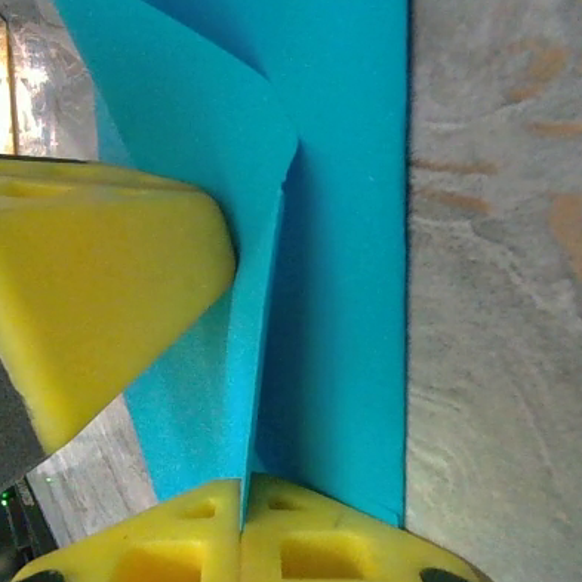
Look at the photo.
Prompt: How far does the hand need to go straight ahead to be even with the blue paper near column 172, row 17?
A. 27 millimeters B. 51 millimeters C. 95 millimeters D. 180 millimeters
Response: A.

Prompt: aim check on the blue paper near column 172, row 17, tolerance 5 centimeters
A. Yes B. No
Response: B.

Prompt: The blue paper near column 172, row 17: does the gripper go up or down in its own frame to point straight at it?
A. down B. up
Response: B.

